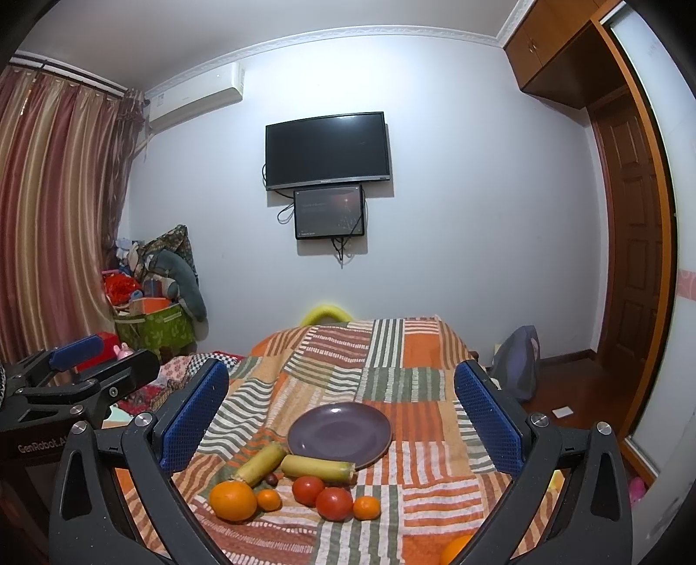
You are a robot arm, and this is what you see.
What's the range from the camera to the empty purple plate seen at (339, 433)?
454 millimeters
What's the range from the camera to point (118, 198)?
1478 millimeters
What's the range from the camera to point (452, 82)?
1250 millimeters
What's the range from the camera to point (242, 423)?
483 millimeters
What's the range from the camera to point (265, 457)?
353 millimeters
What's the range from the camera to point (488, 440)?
77 millimeters
